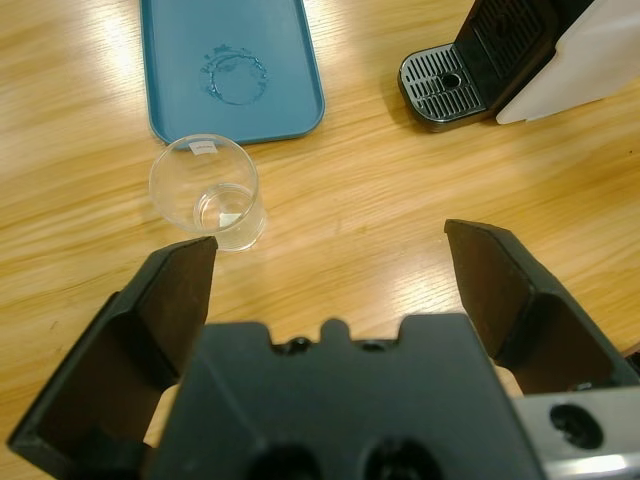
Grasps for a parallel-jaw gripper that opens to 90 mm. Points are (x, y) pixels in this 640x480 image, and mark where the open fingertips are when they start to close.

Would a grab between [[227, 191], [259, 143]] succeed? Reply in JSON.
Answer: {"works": true}

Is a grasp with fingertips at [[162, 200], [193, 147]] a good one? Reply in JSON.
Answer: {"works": false, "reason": "finger_hits_object"}

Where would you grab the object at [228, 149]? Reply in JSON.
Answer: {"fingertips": [[161, 227], [262, 167]]}

